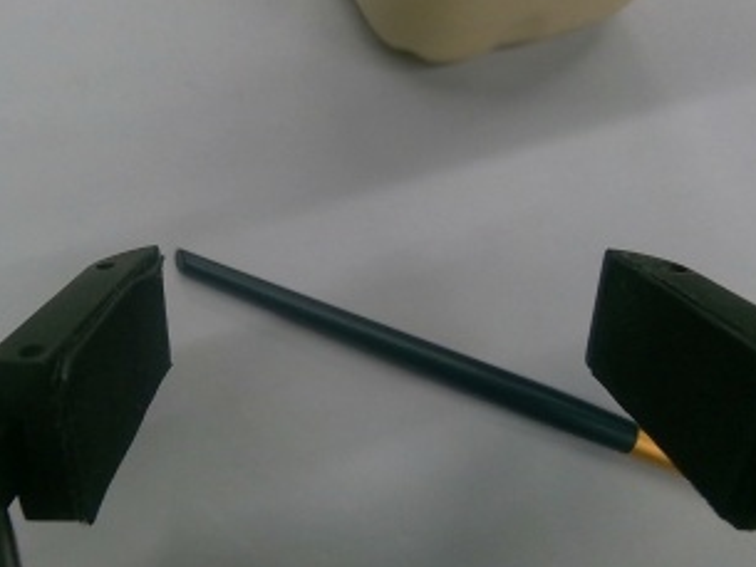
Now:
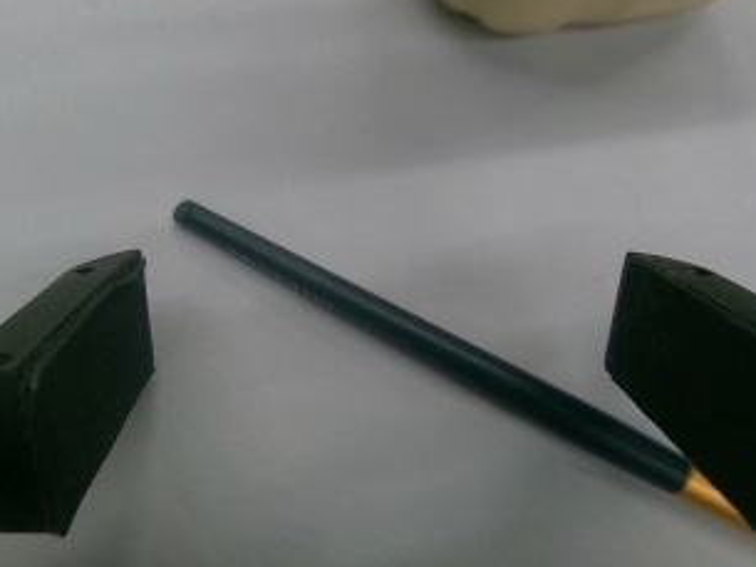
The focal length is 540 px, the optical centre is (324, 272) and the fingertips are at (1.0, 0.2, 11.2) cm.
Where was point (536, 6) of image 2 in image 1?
[465, 35]
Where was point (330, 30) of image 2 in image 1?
[290, 78]
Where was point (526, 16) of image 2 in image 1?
[457, 45]
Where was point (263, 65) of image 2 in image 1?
[234, 116]
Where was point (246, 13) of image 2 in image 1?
[214, 72]
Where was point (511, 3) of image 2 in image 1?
[443, 36]
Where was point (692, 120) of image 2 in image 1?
[614, 117]
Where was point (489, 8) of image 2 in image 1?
[424, 42]
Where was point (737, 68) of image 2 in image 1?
[650, 65]
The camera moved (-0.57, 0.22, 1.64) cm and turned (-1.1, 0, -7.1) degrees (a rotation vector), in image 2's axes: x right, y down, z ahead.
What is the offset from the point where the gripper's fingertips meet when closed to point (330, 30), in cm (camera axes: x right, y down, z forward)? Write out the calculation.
In image 1: (290, 78)
Lens distortion: small
Corrected for the turn = (290, 78) rotated by (1.1, 0, 7.1) degrees = (315, 63)
Disparity in y = 63 - 30 = 33 px
Pixels from centre = 63 - 272 = -209 px
Depth = (focal length * move down - pixels from centre * move ahead) / disparity = (540 * 0.22 - (-209) * 1.64) / 33 = (118.8 - (-342.76)) / 33 = 461.56 / 33 = 14.0 cm
Right of the camera = (x - centre x) * depth / focal length = (330 - 324) * 14.0 / 540 = 0.2 cm
Down from the camera = (y - centre y) * depth / focal length = (30 - 272) * 14.0 / 540 = -6.3 cm
From the fingertips = (right, down, depth) - fingertips = (0.2, -6.3, 14.0) - (1.0, 0.2, 11.2) = (-0.8, -6.5, 2.8) cm
Would the fingertips close on that exact spot? no
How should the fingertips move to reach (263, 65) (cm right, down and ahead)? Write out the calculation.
In image 1: (234, 116)
Lens distortion: small
Corrected for the turn = (234, 116) rotated by (1.1, 0, 7.1) degrees = (254, 95)
Disparity in y = 95 - 65 = 30 px
Pixels from centre = 95 - 272 = -177 px
Depth = (focal length * move down - pixels from centre * move ahead) / disparity = (540 * 0.22 - (-177) * 1.64) / 30 = (118.8 - (-290.28)) / 30 = 409.08 / 30 = 13.6 cm
Right of the camera = (x - centre x) * depth / focal length = (263 - 324) * 13.6 / 540 = -1.5 cm
Down from the camera = (y - centre y) * depth / focal length = (65 - 272) * 13.6 / 540 = -5.2 cm
From the fingertips = (right, down, depth) - fingertips = (-1.5, -5.2, 13.6) - (1.0, 0.2, 11.2) = (-2.5, -5.4, 2.4) cm
Would the fingertips close on that exact spot? no
